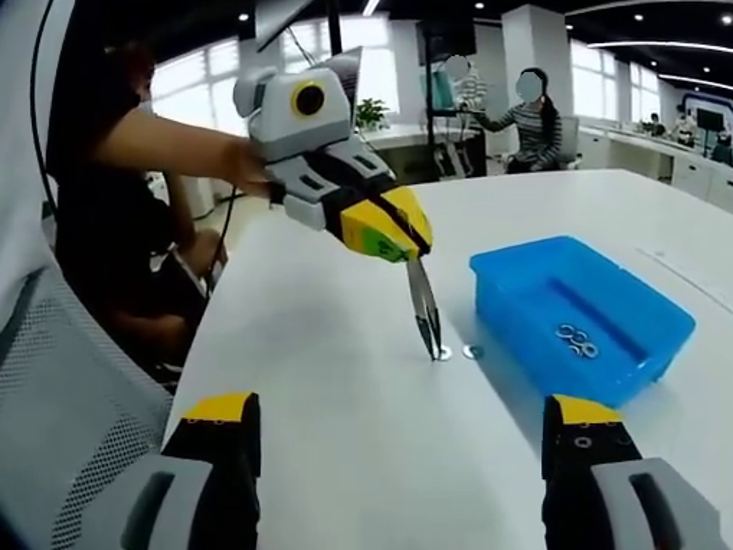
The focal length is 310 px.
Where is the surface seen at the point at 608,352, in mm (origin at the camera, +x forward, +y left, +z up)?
(181, -191, -66)

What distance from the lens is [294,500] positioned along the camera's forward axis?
0.14 metres

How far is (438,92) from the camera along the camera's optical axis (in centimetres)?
154.7

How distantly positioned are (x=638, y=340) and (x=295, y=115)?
32.4 cm

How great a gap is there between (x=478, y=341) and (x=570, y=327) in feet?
0.27

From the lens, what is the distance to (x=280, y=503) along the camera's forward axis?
0.14 meters

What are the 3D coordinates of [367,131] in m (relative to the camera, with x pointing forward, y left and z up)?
(2.756, 0.015, 1.405)

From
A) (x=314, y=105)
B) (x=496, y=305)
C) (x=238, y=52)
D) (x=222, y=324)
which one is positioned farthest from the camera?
(x=238, y=52)

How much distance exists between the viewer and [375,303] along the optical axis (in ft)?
0.99

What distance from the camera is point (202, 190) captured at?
137.30 inches

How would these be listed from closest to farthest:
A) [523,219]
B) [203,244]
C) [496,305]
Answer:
1. [496,305]
2. [523,219]
3. [203,244]

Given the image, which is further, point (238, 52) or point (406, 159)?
point (238, 52)

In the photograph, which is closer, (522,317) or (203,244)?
(522,317)

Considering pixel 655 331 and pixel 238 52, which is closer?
pixel 655 331

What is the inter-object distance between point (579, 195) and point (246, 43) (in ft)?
15.19

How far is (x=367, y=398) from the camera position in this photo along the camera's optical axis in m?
0.20

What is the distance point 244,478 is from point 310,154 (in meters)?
0.21

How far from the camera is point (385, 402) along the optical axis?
0.647 ft

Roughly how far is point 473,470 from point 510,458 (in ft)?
0.08

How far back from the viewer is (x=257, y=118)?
196 millimetres

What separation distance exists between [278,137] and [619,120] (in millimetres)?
6469

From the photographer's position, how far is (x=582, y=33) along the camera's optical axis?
9.201 feet

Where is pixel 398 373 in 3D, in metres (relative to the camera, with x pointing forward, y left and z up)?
(0.218, -0.022, -0.074)
